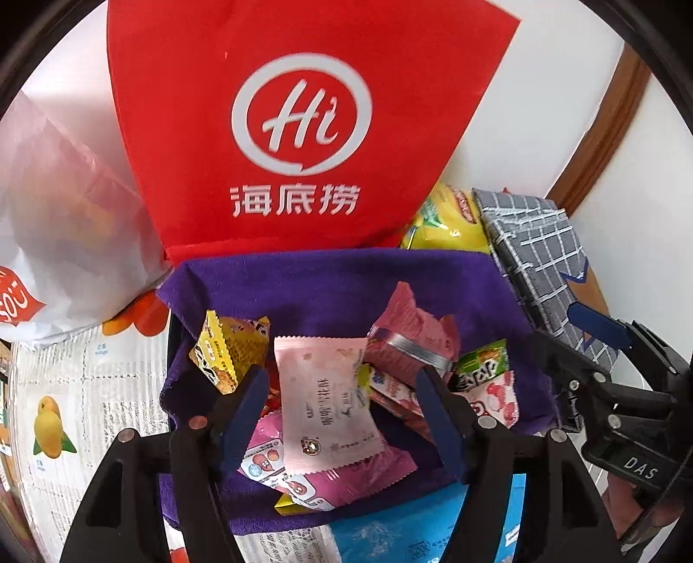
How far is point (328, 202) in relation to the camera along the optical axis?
0.191 metres

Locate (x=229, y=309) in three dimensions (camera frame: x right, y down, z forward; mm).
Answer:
(-98, 8, 218)

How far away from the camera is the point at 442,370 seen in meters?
0.188

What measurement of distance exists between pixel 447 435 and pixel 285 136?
0.172 metres

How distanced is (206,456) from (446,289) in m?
0.269

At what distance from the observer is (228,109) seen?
0.110m

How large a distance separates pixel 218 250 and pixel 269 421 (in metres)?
0.144

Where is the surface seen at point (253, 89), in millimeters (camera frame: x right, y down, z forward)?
(-48, -114, 104)

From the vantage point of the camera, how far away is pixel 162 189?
13.9 cm

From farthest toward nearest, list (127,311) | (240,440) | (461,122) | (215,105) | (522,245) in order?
(522,245) → (127,311) → (461,122) → (215,105) → (240,440)

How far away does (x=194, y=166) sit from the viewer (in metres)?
0.135

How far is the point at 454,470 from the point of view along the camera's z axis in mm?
65

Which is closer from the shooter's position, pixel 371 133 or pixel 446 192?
pixel 371 133

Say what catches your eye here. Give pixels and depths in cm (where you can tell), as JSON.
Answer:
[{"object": "blue packet", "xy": [412, 532]}, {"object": "green packet", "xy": [481, 368], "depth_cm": 19.0}, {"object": "yellow packet", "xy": [229, 351], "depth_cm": 12.9}, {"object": "pale pink packet", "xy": [325, 398], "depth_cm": 12.8}, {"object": "red paper bag", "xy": [302, 129], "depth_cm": 13.5}, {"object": "crumpled pink wrapper", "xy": [412, 333], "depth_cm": 18.2}]

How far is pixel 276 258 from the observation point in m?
0.219

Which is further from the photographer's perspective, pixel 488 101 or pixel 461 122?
pixel 488 101

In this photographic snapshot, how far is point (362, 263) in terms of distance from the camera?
0.245m

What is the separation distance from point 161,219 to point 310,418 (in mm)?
174
